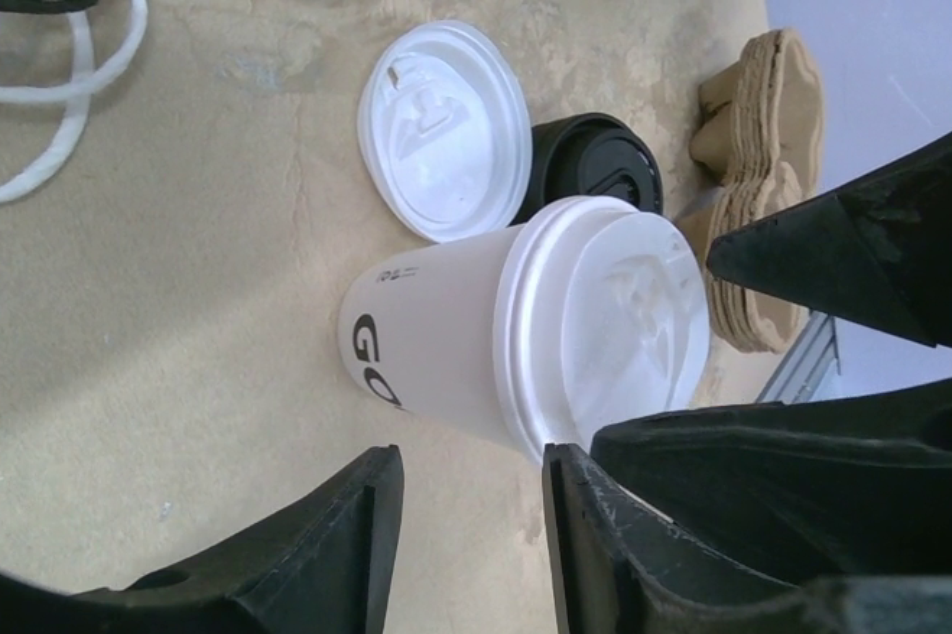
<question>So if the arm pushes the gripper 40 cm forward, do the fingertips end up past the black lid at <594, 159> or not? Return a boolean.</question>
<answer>True</answer>
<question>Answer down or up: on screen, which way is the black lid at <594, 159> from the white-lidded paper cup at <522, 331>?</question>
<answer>Up.</answer>
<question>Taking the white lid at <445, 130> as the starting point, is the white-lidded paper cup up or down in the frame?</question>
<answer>Down.</answer>
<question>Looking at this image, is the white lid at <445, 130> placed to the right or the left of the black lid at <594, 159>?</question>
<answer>Left.</answer>
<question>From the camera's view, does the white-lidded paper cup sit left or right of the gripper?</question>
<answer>Right.</answer>
